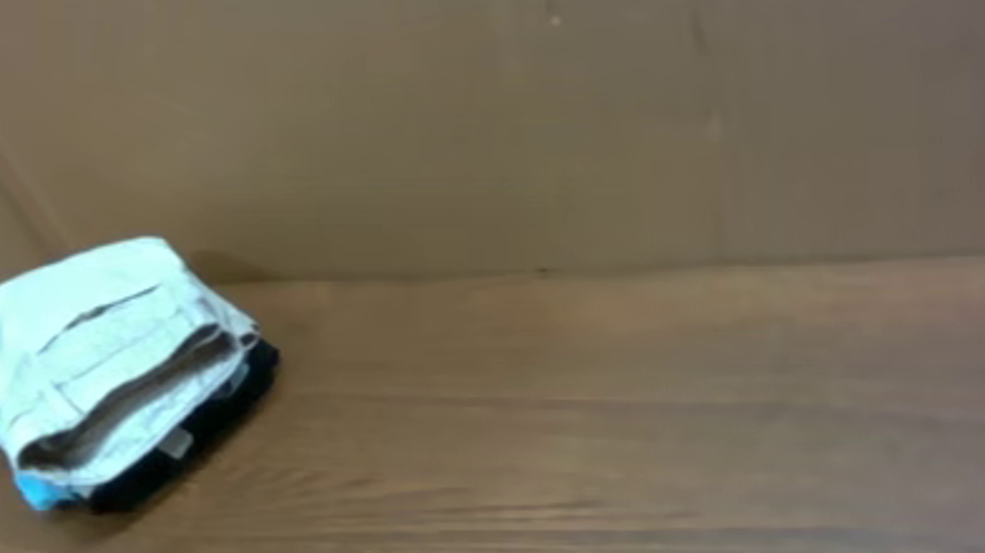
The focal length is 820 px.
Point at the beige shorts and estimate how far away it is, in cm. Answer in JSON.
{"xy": [91, 345], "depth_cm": 73.3}
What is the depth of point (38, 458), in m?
0.68
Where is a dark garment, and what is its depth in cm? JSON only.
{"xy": [202, 433], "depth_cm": 77.7}
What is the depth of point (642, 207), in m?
0.70
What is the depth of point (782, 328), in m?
0.63
